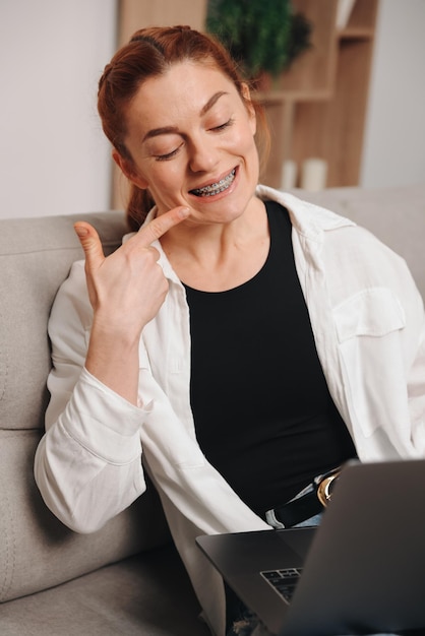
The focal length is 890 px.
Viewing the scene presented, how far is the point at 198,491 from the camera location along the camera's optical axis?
1.33 m

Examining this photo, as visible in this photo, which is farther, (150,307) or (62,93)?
(62,93)

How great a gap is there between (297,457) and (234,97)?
58 centimetres

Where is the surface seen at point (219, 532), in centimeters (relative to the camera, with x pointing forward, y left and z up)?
(135, -1, -33)

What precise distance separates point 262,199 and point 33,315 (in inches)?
18.2

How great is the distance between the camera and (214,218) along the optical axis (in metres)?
1.39

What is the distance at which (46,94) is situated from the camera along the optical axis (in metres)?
2.86

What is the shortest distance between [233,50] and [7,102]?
109 cm

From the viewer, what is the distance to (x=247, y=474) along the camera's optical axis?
4.60 ft

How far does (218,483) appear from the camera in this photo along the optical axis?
135 centimetres

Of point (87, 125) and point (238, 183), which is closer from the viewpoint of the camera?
point (238, 183)

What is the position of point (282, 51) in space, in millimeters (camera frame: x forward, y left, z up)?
(3553, -278, 1067)

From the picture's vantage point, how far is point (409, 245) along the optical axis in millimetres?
1856

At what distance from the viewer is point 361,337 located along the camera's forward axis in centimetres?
146

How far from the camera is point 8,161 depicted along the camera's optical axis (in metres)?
2.84

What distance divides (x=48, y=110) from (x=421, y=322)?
1.77m

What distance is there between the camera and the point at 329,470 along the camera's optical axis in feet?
4.68

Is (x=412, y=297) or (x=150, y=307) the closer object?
(x=150, y=307)

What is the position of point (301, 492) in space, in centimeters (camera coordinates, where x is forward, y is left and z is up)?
(139, -14, -27)

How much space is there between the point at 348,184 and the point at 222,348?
2.86 metres

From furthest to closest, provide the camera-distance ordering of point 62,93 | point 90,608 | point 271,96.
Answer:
point 271,96 > point 62,93 > point 90,608

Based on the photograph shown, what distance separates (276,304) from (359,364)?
0.17 meters

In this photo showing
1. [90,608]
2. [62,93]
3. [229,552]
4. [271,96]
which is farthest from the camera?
[271,96]
